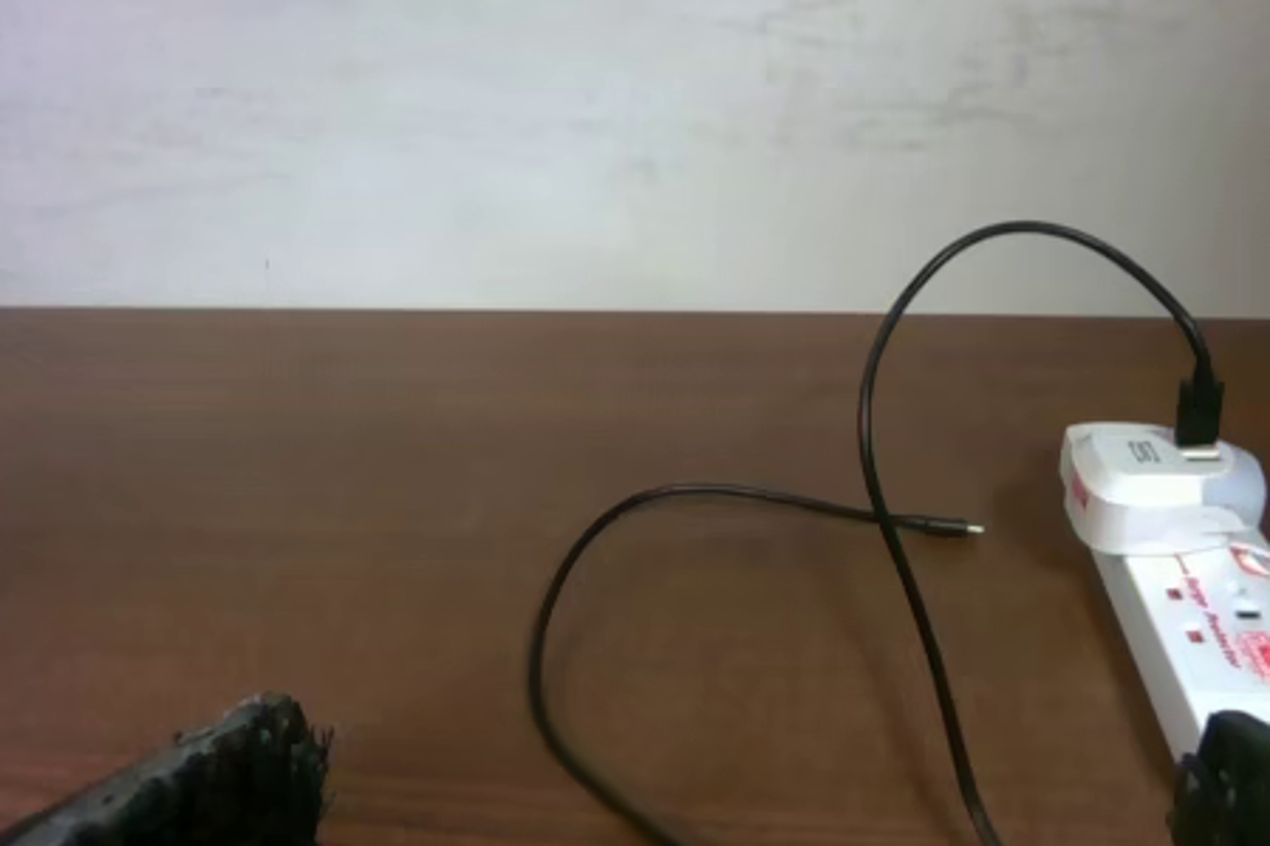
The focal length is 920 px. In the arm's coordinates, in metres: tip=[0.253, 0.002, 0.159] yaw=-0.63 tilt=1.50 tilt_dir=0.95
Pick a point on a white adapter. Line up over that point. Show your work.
White adapter: at (1234, 646)
Where the gripper would land: below the image
Error right in the image ~ 0.158 m
Error up in the image ~ 0.170 m
Image right, in the arm's axes = (cos(yaw), sin(yaw)) = (cos(-0.63), sin(-0.63)) = (0.808, -0.589)
Image up, in the arm's axes = (-sin(yaw), cos(yaw)) = (0.589, 0.808)
Move = error right * image right + error up * image up = 0.158 * (0.808, -0.589) + 0.170 * (0.589, 0.808) = (0.228, 0.044) m
Goal = tip + move = (0.253, 0.002) + (0.228, 0.044) = (0.481, 0.046) m
Distance to move = sqrt(0.228**2 + 0.044**2) = 0.232 m
Lined up already (within 0.02 m)? 0.232 >= 0.02, so no
